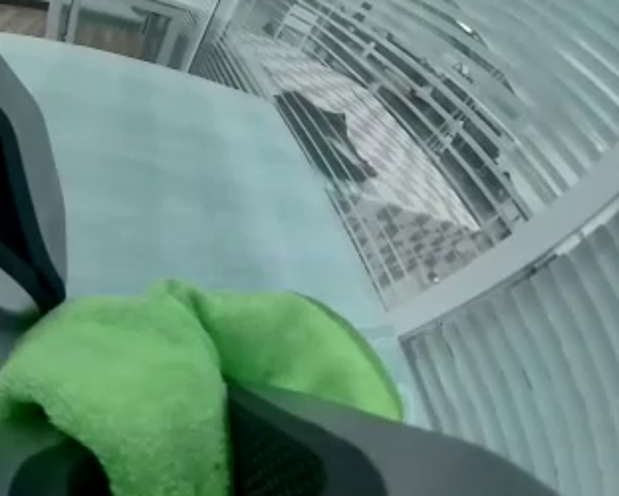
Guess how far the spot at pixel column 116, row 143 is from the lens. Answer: 25.4 cm.
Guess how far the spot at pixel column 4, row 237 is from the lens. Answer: 6.6 cm.
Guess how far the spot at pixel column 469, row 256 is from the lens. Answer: 33.2 cm.
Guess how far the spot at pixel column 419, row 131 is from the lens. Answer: 39.4 cm.
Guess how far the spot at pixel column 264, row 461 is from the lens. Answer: 7.9 cm.
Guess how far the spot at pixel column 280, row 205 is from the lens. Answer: 37.0 cm.
